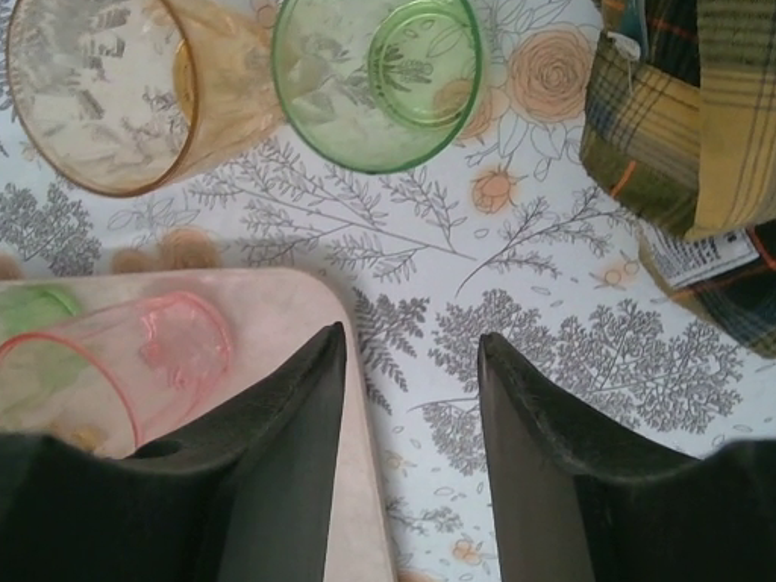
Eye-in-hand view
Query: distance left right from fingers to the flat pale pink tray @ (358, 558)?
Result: Roughly 34 mm left.
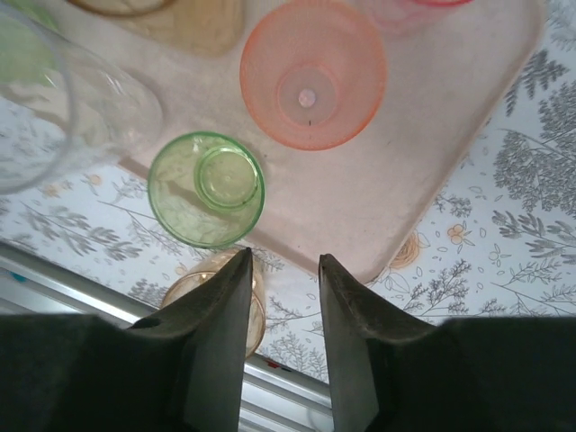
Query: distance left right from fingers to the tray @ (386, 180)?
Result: Roughly 81 mm right.
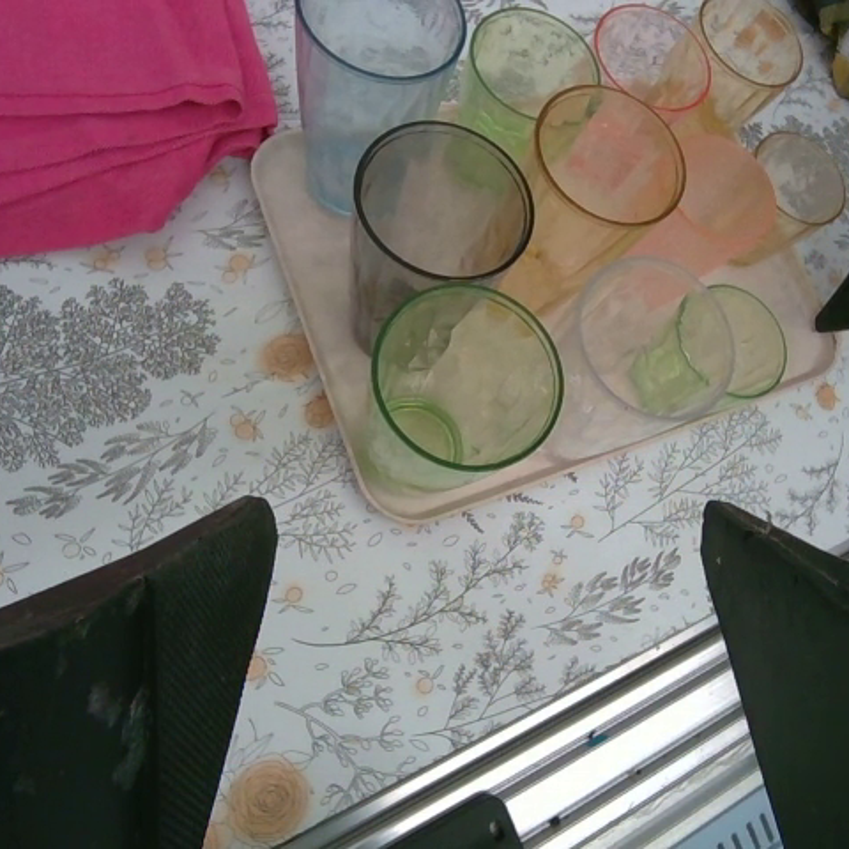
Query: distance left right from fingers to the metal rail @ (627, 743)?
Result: Roughly 86 mm right.
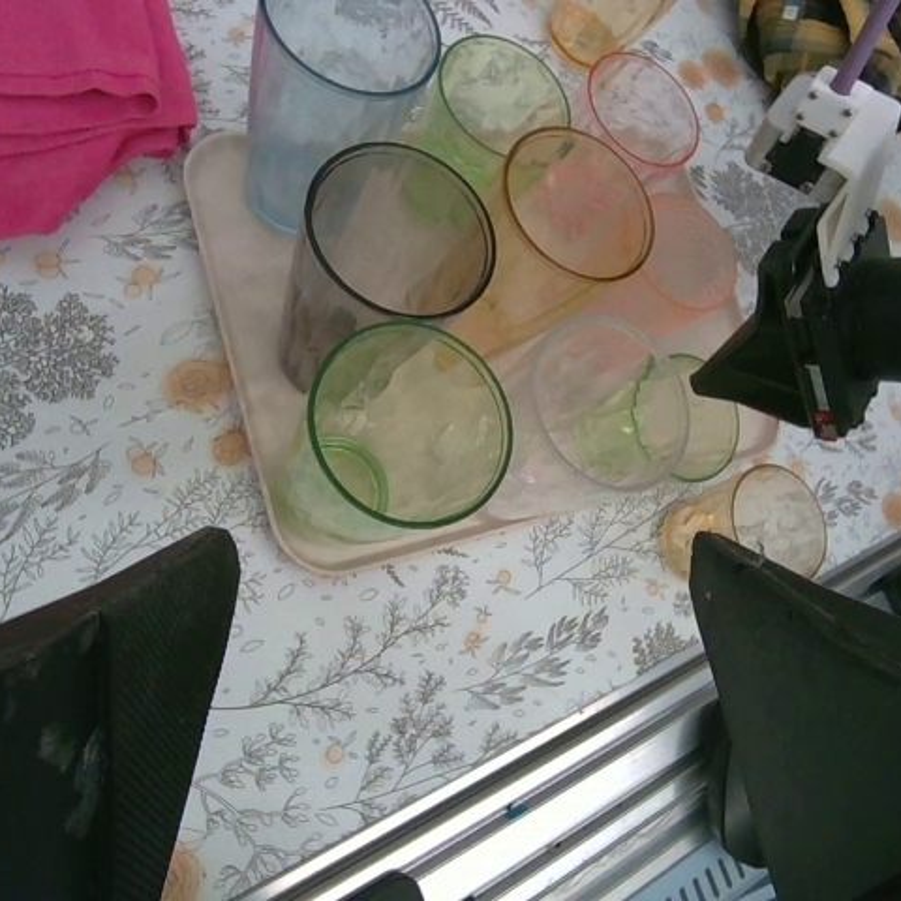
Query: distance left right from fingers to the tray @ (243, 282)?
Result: Roughly 126 mm left.
